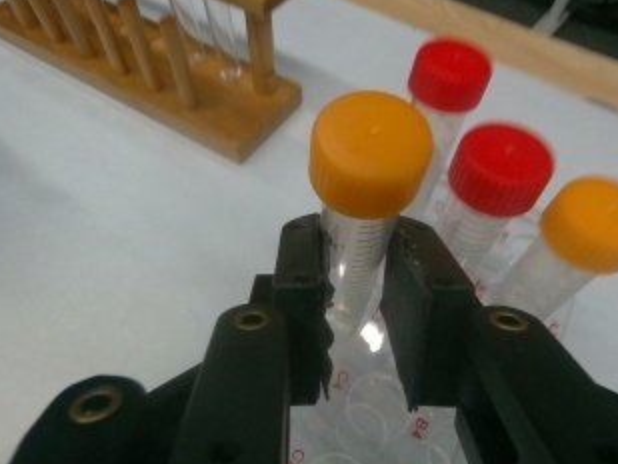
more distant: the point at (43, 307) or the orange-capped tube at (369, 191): The point at (43, 307)
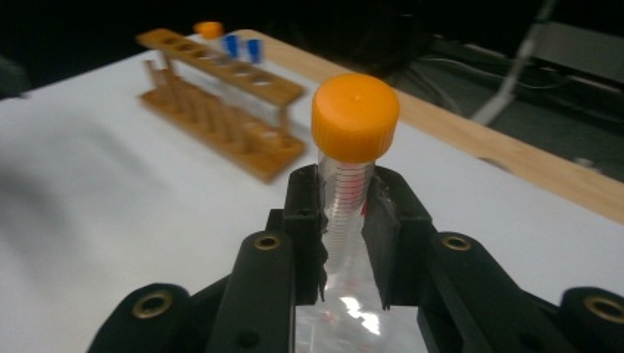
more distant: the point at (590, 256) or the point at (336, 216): The point at (590, 256)
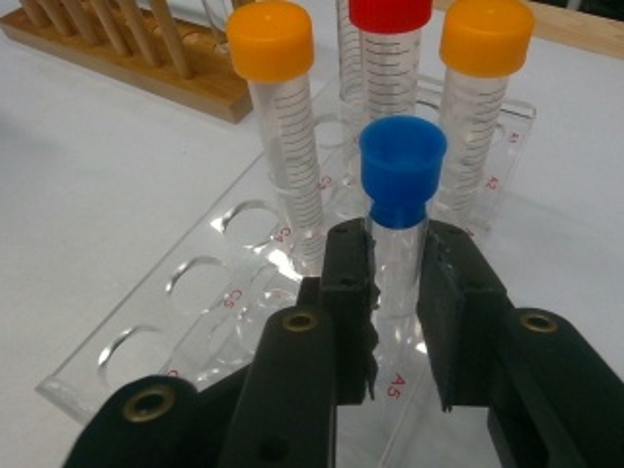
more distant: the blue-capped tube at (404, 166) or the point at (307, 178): The point at (307, 178)
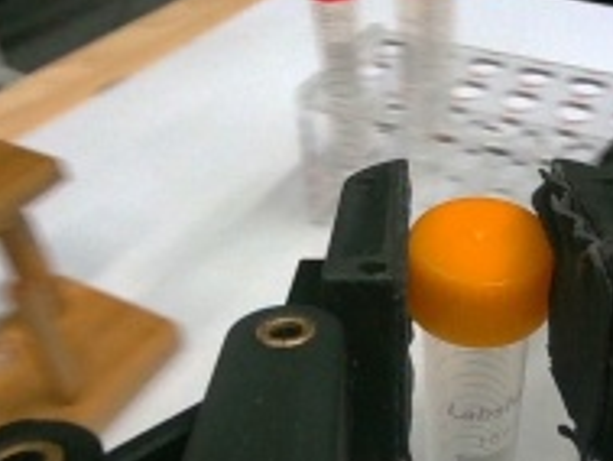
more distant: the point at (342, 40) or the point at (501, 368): The point at (342, 40)
